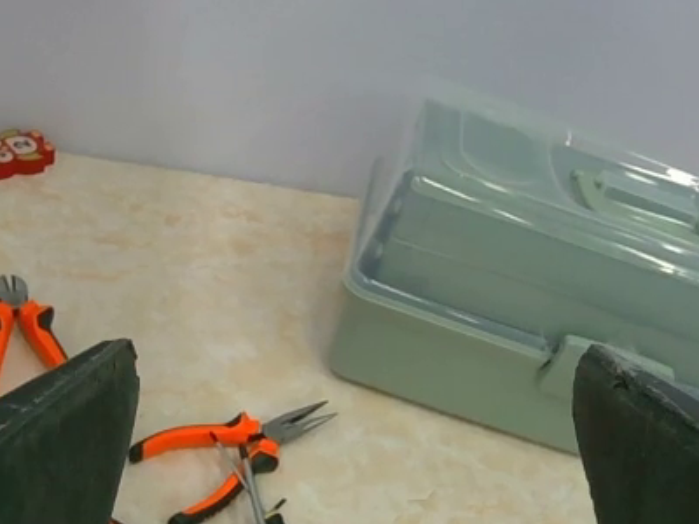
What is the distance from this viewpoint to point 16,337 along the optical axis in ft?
1.89

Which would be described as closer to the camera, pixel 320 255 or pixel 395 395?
pixel 395 395

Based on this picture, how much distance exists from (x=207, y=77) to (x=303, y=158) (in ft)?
0.46

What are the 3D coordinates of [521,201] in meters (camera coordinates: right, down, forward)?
(0.123, -0.043, 0.542)

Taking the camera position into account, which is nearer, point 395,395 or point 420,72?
point 395,395

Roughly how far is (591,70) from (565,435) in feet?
1.32

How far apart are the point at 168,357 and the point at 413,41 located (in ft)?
1.30

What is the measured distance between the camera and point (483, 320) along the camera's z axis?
578 mm

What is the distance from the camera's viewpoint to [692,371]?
0.58 m

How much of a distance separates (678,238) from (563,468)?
221 mm

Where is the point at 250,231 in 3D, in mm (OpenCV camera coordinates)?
(-100, -31, 768)

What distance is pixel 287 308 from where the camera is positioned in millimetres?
696

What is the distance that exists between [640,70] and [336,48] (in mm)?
338

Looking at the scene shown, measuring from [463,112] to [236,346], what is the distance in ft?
0.92

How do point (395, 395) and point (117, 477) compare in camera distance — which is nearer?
point (117, 477)

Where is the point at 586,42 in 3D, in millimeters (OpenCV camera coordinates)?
(249, -230, 792)

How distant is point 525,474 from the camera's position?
2.056 ft

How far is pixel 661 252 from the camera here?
0.53 meters

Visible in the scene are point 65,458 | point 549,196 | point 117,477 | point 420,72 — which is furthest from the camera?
point 420,72

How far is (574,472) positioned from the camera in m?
0.64

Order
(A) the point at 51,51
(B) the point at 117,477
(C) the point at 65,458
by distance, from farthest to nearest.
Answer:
(A) the point at 51,51, (B) the point at 117,477, (C) the point at 65,458

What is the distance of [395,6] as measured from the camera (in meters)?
0.74

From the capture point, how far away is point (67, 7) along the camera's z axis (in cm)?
69.0
